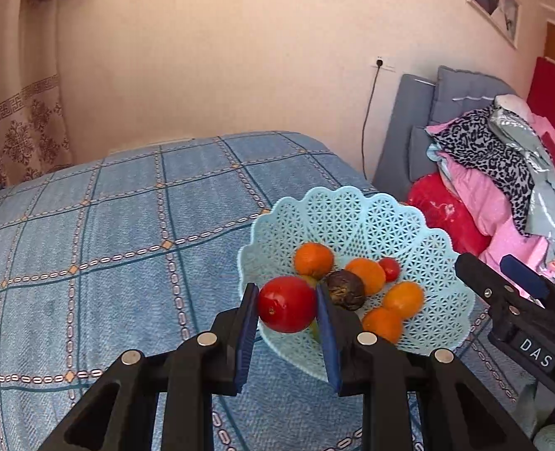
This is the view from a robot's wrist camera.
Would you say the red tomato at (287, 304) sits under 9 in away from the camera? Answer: yep
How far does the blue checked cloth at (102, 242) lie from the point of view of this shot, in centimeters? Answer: Roughly 26.1 cm.
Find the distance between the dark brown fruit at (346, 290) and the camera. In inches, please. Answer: 8.0 in.
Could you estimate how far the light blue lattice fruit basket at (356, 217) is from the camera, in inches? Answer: Approximately 11.3 in.
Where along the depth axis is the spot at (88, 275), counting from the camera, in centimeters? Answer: I'd estimate 22.7 cm.
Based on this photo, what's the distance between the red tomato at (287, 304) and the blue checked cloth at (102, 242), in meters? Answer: I get 0.267 m.
